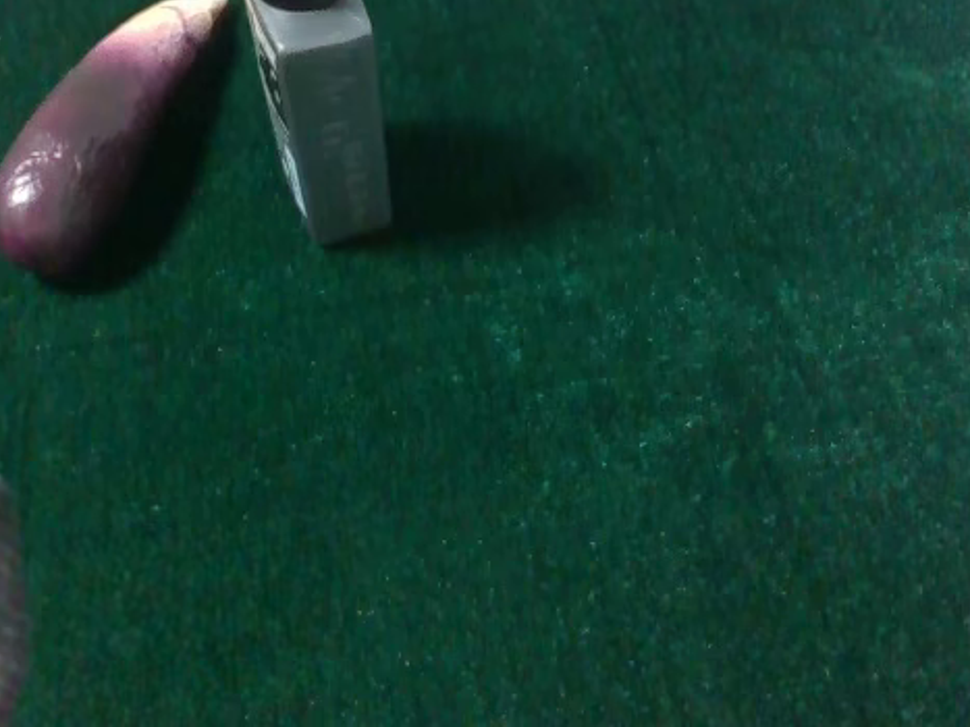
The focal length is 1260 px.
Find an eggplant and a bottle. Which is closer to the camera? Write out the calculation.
Eggplant: pixel (100, 133), depth ≈ 48.1 cm
Bottle: pixel (316, 92), depth ≈ 43.0 cm
Compare the depths: 43.0 < 48.1
Closer to the camera: bottle
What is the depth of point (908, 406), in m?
0.440
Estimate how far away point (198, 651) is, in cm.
38.9
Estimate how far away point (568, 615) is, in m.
0.394
